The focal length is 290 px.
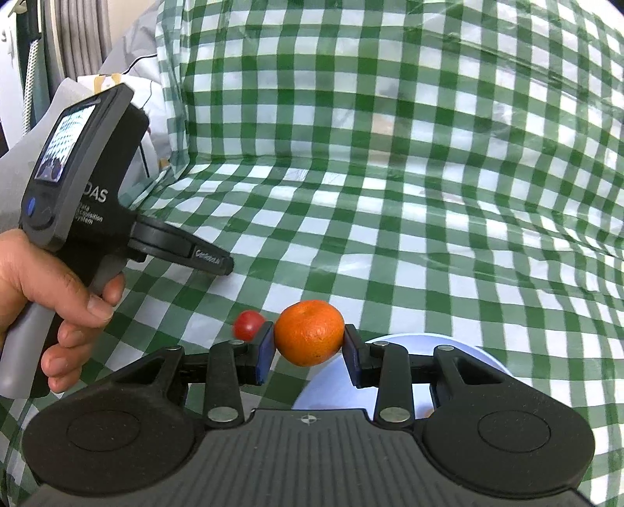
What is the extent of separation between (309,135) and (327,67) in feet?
0.380

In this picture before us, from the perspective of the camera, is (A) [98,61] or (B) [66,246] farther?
(A) [98,61]

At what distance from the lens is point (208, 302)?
27.7 centimetres

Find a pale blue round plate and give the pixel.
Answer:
(474, 351)

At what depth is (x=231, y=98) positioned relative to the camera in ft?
1.376

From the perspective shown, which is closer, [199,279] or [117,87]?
[117,87]

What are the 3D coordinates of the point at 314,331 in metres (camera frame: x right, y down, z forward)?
(0.002, 0.031, 0.127)

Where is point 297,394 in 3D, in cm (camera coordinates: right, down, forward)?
(-0.9, 10.6, 21.6)

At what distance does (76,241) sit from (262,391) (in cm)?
17.4

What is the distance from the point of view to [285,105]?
41.5 cm

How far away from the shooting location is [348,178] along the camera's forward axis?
0.436 metres

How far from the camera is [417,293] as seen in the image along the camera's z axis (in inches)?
11.04

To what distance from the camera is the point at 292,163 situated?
1.509ft

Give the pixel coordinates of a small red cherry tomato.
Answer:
(249, 325)

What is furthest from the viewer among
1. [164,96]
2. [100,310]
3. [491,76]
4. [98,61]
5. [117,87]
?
[98,61]

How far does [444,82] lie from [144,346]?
19.71 inches

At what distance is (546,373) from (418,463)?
282 mm

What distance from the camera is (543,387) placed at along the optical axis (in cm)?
19.5

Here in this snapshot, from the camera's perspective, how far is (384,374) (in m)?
0.077
